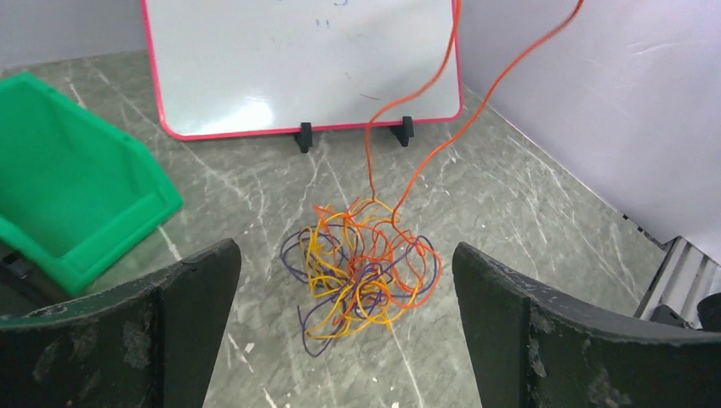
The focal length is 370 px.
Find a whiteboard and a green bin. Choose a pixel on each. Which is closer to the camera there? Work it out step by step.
Whiteboard: at (266, 65), depth ≈ 45.7 cm
Green bin: at (88, 195), depth ≈ 36.6 cm
Depths: 36.6 < 45.7
Closer: green bin
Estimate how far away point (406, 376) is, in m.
0.350
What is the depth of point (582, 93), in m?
0.628
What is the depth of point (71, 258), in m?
0.286
